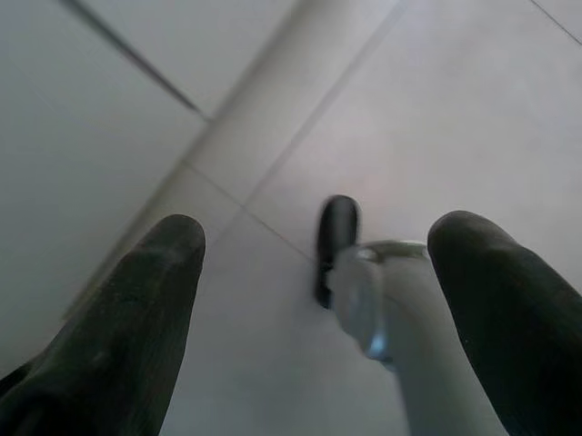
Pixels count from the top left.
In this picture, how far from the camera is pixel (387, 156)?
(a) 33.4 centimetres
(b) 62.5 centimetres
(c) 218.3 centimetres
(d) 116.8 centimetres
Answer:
(b)
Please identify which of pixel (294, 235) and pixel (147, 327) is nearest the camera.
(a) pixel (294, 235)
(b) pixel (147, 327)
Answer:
(b)
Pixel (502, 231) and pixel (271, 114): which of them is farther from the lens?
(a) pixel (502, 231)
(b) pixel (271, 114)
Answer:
(b)
